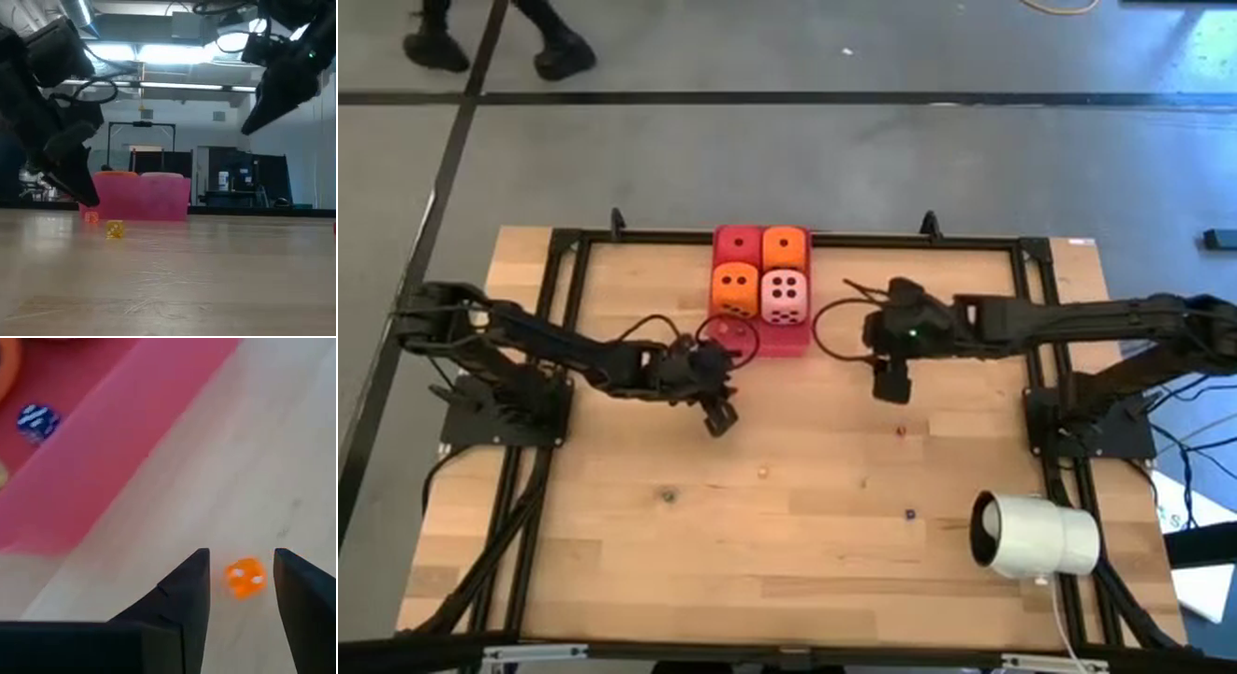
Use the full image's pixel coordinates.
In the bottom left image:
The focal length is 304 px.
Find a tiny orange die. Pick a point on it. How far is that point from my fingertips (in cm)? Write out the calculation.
Where the fingertips would meet: at (239, 562), depth ≈ 11.0 cm
Tiny orange die: at (243, 575), depth ≈ 13.5 cm
Ahead = object depth − fingertip depth = 13.5 − 11.0 = 2.5 cm
Right of the fingertips ≈ 0.4 cm
Down from the fingertips ≈ 1.0 cm
Total distance = √(ahead² + right² + down²) = √(2.5² + 0.4² + 1.0²) = 2.7 cm
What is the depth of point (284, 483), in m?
0.16
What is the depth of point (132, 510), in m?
0.15
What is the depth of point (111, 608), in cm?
13.0
